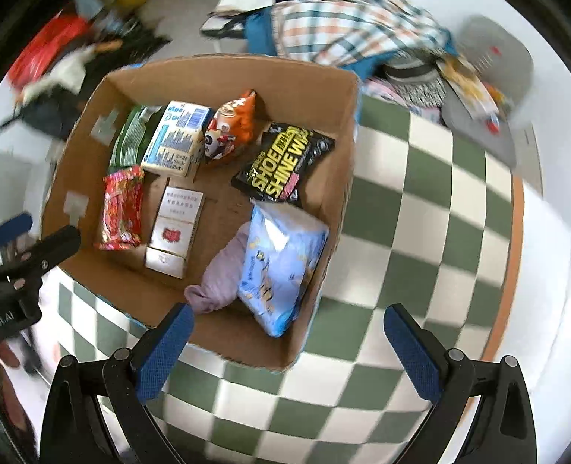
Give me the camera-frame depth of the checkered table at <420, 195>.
Around 10.6 inches
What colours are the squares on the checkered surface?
Green and off-white
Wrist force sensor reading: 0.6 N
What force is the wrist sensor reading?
The wrist force sensor reads 0.6 N.
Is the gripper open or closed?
The gripper is open.
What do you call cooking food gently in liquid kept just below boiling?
Simmering
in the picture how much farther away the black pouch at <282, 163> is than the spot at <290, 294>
Around 3.2 inches
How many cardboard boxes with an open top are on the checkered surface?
One
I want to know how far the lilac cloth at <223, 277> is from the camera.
Around 8.5 inches
